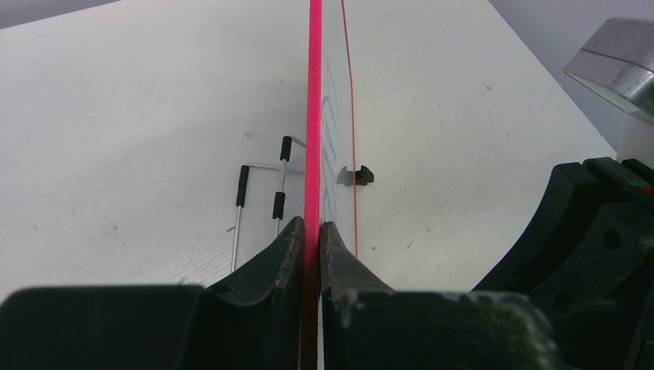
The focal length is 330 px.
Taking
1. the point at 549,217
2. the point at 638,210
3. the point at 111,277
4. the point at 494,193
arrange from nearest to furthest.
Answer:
the point at 638,210 → the point at 549,217 → the point at 111,277 → the point at 494,193

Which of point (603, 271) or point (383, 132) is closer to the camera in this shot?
point (603, 271)

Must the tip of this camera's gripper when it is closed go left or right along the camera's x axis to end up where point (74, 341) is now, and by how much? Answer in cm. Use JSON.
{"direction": "left", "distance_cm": 1.8}

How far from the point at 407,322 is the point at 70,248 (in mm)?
424

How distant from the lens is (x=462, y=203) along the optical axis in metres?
0.515

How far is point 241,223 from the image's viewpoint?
1.338 feet

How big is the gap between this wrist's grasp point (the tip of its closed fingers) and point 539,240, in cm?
10.7

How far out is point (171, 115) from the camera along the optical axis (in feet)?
1.400

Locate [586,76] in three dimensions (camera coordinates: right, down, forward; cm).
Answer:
(9.4, -4.0, 11.8)

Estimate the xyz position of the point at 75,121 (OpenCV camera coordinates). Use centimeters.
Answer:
(-29.5, -8.0, 39.1)

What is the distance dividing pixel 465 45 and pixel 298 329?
2.256ft

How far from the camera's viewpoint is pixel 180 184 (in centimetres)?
40.2

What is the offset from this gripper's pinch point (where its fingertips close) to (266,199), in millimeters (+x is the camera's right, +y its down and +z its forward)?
(-70, -4, 278)

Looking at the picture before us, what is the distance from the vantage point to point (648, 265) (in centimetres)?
11.1

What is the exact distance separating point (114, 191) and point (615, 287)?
0.434m

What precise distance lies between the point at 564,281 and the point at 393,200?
345mm

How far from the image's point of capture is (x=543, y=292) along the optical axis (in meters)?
0.145

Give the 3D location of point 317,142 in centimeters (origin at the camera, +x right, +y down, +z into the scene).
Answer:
(-0.3, -1.9, 14.0)

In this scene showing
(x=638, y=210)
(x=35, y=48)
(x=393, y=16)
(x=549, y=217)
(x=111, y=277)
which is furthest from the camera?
(x=393, y=16)

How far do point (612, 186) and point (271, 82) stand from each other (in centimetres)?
43.1

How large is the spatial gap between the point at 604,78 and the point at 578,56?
23 millimetres

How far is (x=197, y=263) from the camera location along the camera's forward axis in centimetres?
37.9

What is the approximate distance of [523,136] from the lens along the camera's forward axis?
60.4 cm

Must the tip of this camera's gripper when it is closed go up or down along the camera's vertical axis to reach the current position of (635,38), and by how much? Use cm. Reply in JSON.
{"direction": "up", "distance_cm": 6.5}

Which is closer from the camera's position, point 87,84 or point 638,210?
point 638,210

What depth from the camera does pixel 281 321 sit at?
6.7 centimetres
